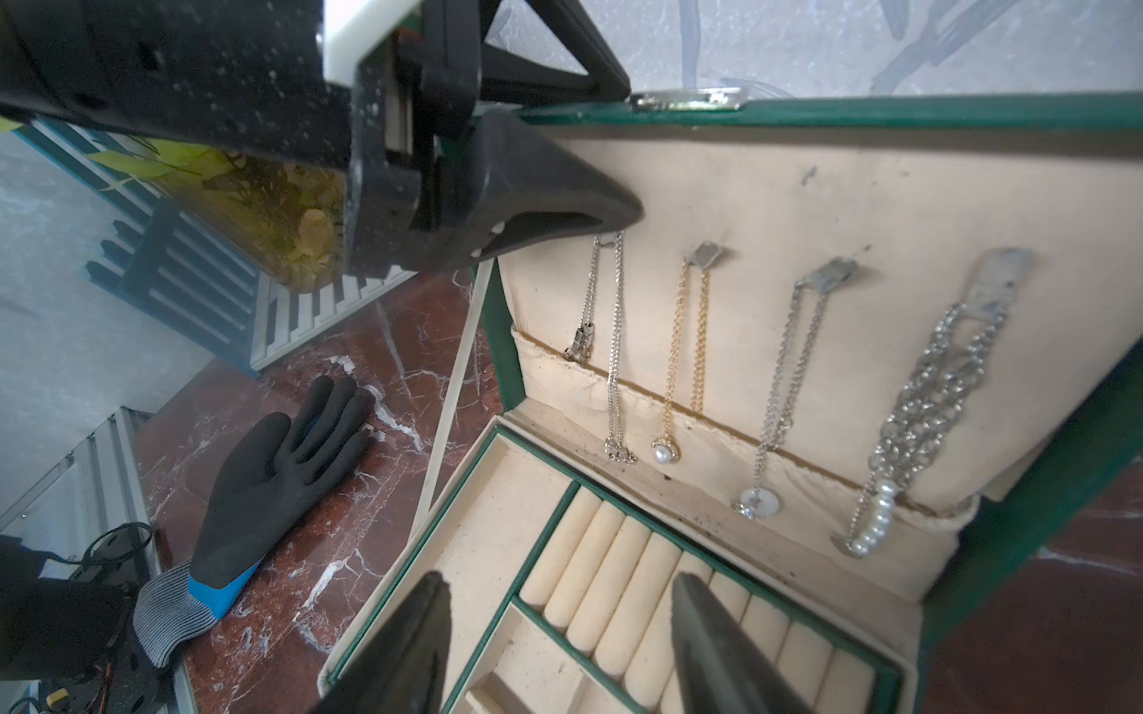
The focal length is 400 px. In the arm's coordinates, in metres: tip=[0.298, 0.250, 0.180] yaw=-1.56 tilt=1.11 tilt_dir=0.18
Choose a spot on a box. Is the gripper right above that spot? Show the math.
Box: pixel (914, 199)
Where the gripper would land: (644, 628)
Offset right in the picture ≈ 0.102 m
Offset up in the picture ≈ 0.081 m
Picture right, in the arm's axes = (cos(yaw), sin(yaw)) = (cos(-1.56), sin(-1.56)) = (0.011, -1.000)
Picture up, in the arm's axes = (-sin(yaw), cos(yaw)) = (1.000, 0.011)
Move = offset right × picture right + offset up × picture up = 0.102 × (0.011, -1.000) + 0.081 × (1.000, 0.011) = (0.082, -0.101) m
New position = tip + move = (0.298, 0.250) + (0.082, -0.101) = (0.380, 0.149) m
Distance to move = √(0.082² + (-0.101)²) = 0.130 m
Lined up (within 0.02 m)? 0.130 ≥ 0.02, so no
